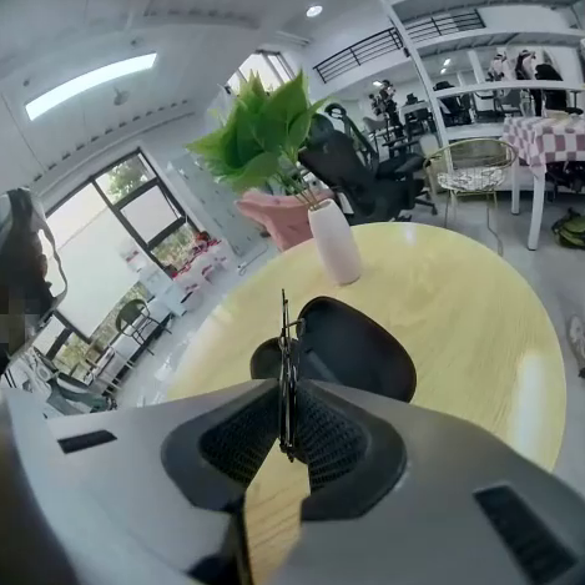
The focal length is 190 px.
How much is the width of the white vase?
Looks like 53 mm.
What's the depth of the white vase in this frame?
Roughly 244 mm.
